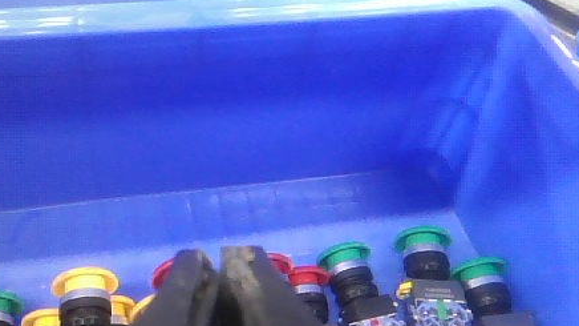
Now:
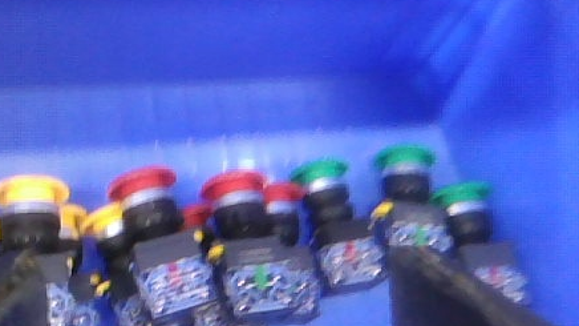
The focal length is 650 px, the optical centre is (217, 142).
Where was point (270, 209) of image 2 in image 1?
[298, 291]
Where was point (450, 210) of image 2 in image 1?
[470, 285]
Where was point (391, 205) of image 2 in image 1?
[412, 282]
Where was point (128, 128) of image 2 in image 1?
[170, 227]
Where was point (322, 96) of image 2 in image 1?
[343, 189]
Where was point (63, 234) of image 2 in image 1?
[114, 320]
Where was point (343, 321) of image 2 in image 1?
out of view
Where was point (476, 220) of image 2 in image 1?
[492, 292]
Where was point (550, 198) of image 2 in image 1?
[558, 264]
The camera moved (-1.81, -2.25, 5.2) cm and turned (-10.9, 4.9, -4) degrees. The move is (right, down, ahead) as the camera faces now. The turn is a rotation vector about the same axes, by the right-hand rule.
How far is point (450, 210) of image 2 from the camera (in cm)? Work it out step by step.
In image 1: (470, 285)
Lens distortion: small
Corrected for the turn = (470, 285) rotated by (10.9, -4.9, 4) degrees = (397, 171)
Disparity in x = 397 - 450 = -53 px
Pixels from centre = 397 - 217 = 180 px
Depth = (focal length · move right - pixels from centre · move ahead) / disparity = (650 · (-1.81) - 180 · 5.2) / (-53) = (-1176.5 - 936) / (-53) = -2112.5 / (-53) = 39.9 cm
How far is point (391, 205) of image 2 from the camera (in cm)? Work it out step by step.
In image 1: (412, 282)
Lens distortion: small
Corrected for the turn = (412, 282) rotated by (10.9, -4.9, 4) degrees = (343, 165)
Disparity in x = 343 - 391 = -48 px
Pixels from centre = 343 - 217 = 126 px
Depth = (focal length · move right - pixels from centre · move ahead) / disparity = (650 · (-1.81) - 126 · 5.2) / (-48) = (-1176.5 - 655.2) / (-48) = -1831.7 / (-48) = 38.2 cm
